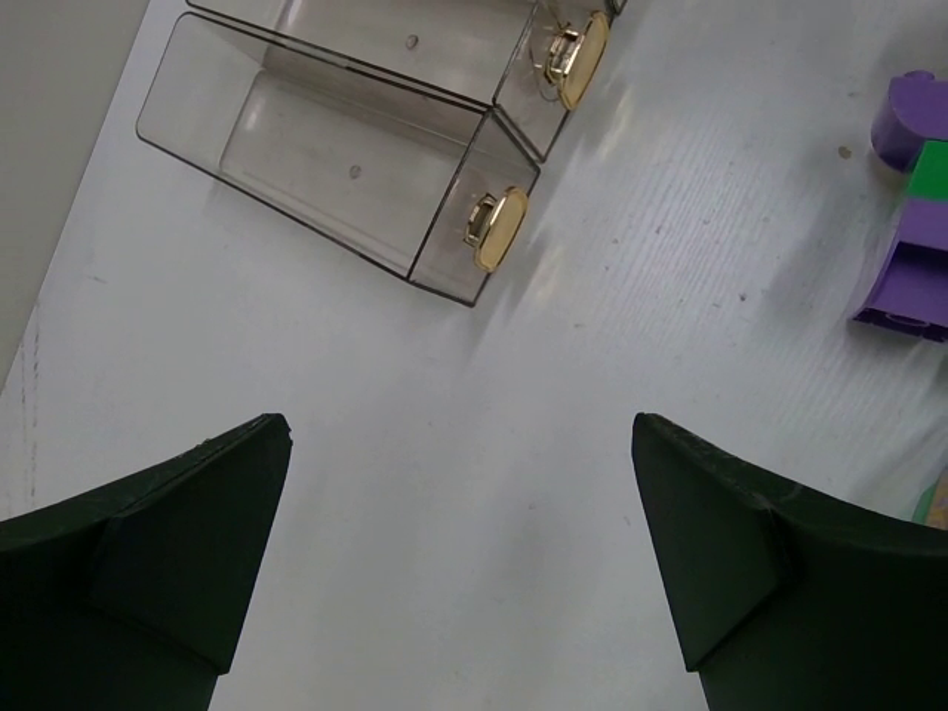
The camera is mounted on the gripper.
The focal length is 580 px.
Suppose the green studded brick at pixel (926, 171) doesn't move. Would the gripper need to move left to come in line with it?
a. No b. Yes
a

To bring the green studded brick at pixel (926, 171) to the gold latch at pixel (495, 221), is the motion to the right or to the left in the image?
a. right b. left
b

